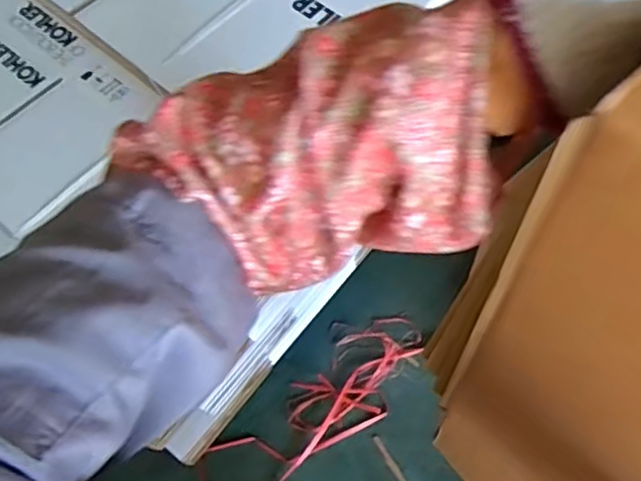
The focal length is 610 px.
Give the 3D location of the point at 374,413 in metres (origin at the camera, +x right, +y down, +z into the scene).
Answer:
(0.118, 0.368, 1.313)

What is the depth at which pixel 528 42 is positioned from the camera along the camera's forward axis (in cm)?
20.0

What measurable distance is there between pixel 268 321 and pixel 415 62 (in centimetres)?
95.2

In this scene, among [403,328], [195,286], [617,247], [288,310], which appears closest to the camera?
[617,247]

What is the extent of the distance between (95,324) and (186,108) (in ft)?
0.341

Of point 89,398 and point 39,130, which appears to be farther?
point 39,130

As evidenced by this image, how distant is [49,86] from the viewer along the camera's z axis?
1.169 metres

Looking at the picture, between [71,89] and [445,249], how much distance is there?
1097 millimetres

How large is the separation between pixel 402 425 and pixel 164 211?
44.14 inches

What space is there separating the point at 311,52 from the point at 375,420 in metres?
1.165

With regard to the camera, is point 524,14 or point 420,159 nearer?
point 524,14

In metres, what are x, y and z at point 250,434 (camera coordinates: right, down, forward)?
(-0.146, 0.414, 1.358)

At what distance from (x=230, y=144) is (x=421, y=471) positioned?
1144 mm

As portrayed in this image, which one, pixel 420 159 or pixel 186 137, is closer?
pixel 420 159

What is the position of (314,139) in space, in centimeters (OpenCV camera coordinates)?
(-0.2, -4.1, 24.4)

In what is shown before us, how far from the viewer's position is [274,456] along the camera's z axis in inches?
52.11

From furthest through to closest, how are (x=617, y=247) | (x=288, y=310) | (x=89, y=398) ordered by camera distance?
(x=288, y=310) > (x=89, y=398) > (x=617, y=247)

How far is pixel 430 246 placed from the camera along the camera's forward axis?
275 mm

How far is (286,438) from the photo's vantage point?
1.340 m

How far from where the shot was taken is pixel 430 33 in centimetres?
21.3

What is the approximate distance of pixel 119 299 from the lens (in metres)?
0.229

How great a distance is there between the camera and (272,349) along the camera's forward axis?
1204mm

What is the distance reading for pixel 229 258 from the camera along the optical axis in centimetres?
27.9
